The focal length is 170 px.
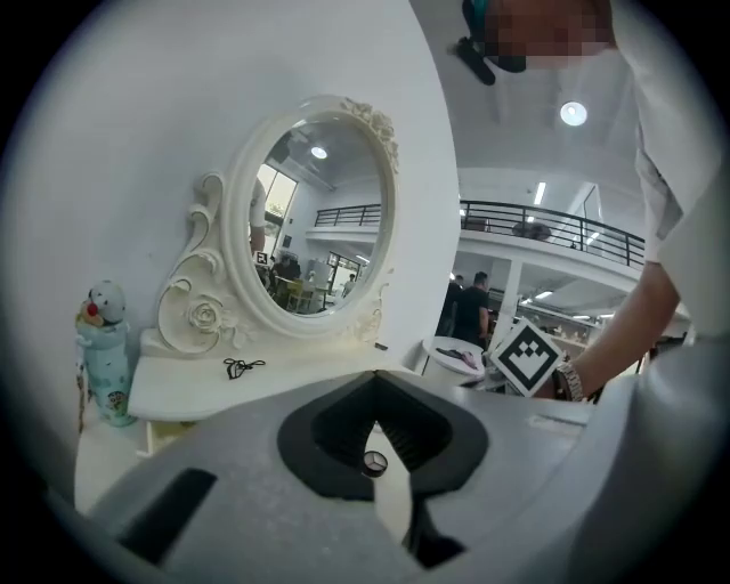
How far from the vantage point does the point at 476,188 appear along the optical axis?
3698 millimetres

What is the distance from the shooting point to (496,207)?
10.680ft

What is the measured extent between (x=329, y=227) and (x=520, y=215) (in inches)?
176.31

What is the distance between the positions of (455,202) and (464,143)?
10.987ft

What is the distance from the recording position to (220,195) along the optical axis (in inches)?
8.21

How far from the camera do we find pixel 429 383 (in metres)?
0.085

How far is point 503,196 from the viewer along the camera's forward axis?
3343 millimetres

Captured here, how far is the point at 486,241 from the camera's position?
298.7 cm

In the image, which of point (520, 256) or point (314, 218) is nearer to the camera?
point (314, 218)

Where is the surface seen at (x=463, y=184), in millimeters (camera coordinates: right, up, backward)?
(2510, 2809, -3843)

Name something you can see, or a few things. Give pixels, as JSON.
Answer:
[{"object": "small figure-topped bottle", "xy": [104, 355]}]

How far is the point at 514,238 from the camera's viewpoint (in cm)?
270.2

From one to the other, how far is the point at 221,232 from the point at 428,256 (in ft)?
3.381

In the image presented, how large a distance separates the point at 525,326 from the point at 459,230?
79.90 inches

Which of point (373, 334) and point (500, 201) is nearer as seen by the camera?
point (373, 334)

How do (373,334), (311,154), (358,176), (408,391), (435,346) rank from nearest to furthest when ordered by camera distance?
(408,391) < (311,154) < (358,176) < (373,334) < (435,346)

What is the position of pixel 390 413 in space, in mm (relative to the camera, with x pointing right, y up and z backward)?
(12, -72, -87)

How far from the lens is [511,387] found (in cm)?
14.0
